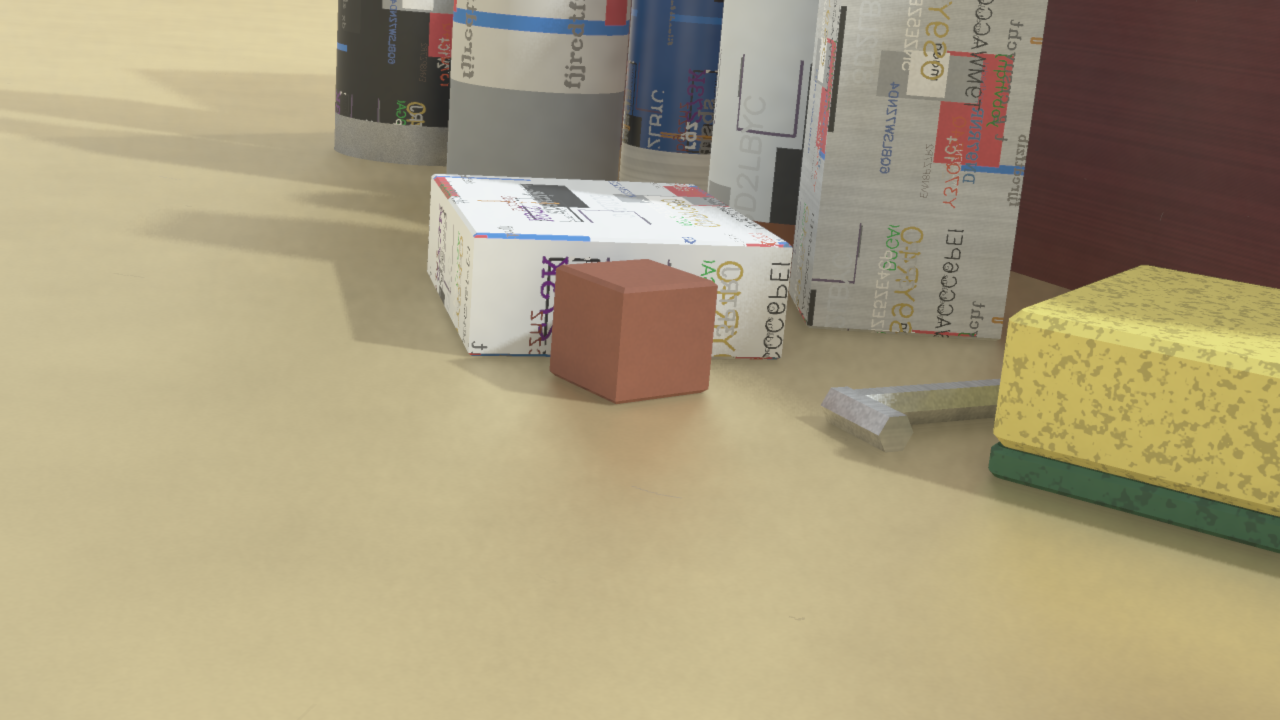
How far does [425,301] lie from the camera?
1.303ft

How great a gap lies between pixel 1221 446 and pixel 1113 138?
20.6 cm

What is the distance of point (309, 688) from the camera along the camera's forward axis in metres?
0.195

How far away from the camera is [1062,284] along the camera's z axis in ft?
1.570

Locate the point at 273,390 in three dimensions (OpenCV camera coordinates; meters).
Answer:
(-0.072, 0.006, 0.314)

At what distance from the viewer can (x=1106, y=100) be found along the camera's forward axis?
0.459 meters

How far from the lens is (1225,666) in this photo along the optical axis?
0.730 ft

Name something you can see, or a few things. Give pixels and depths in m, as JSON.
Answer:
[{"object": "block", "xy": [632, 329], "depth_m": 0.320}]

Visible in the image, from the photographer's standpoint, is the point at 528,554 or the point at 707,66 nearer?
the point at 528,554

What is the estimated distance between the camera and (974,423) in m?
0.330

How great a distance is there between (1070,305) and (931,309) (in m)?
0.104

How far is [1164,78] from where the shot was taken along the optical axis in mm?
440

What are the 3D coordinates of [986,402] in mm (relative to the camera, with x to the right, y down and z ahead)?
(72, 9, 331)

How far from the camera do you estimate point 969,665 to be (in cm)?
21.6

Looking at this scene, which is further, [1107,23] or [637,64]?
[637,64]

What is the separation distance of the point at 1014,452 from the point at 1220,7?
0.190m

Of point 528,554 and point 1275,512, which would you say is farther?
point 1275,512

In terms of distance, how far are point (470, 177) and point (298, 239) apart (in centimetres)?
6.9
